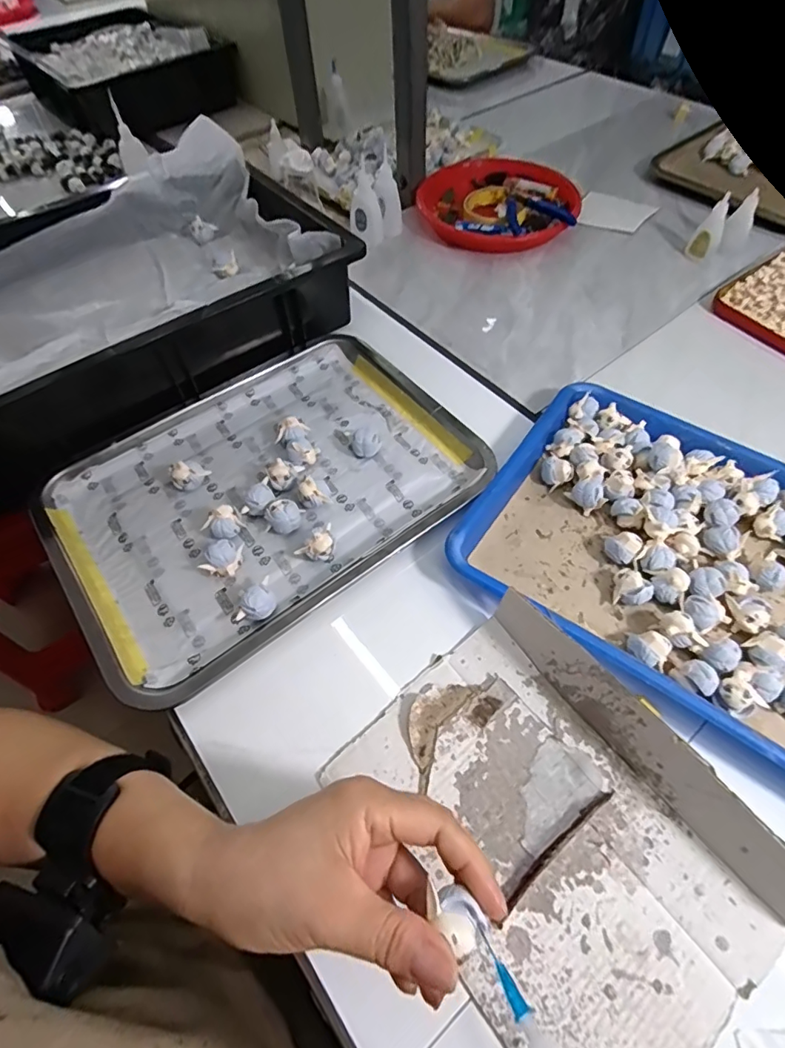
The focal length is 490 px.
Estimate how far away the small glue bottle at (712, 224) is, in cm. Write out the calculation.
Endpoints: (731, 194), (690, 258)
Actual size ≈ 9.2 cm
Size in the image = sqrt((731 - 690)^2 + (258 - 194)^2) = 76 px
Depth = focal length * actual size / size in the image = 490 * 9.2 / 76 = 59.3 cm
